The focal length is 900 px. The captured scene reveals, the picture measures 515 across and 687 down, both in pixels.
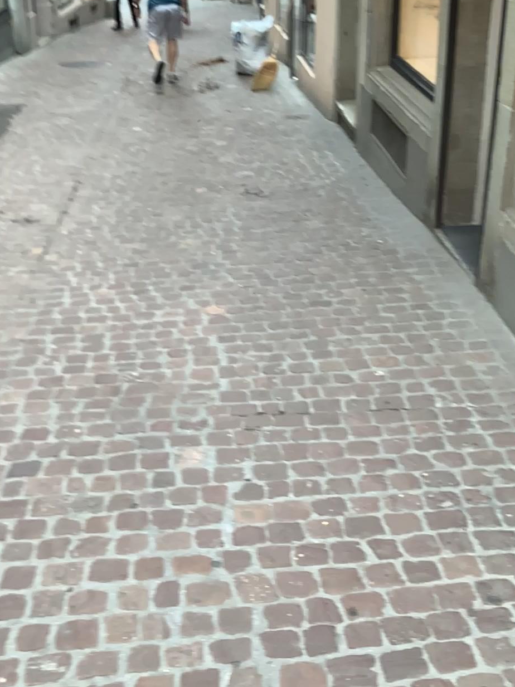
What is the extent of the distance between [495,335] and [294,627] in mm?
1883

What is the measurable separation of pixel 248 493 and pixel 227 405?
0.56m

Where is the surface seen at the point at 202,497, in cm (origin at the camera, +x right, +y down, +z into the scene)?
(-16, 46, 269)

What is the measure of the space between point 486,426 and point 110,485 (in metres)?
1.24

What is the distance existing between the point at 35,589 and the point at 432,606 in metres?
1.01

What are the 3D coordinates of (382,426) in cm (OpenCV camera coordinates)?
(42, 28, 305)

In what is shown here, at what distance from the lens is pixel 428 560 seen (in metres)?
2.39

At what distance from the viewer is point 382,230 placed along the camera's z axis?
5.00 meters

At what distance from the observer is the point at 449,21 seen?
4532 mm

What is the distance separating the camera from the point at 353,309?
400cm

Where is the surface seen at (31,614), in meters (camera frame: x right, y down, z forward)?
(-0.57, 0.68, 2.24)

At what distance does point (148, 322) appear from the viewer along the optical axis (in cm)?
395

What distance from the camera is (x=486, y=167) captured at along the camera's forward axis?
14.6 ft

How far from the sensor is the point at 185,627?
2187 mm

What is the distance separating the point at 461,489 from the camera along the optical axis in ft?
8.82

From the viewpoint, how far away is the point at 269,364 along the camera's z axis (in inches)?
139

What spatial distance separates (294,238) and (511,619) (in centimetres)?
305
